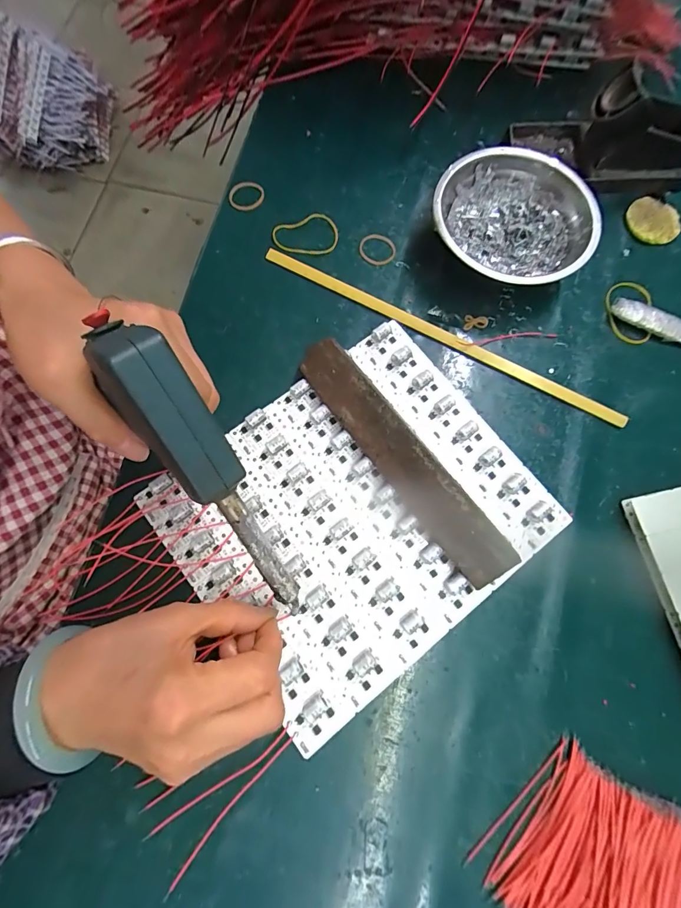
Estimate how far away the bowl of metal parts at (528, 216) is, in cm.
32.2
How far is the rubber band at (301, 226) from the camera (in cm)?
33.8
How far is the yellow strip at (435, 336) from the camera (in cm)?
31.6
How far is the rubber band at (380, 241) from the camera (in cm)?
33.6
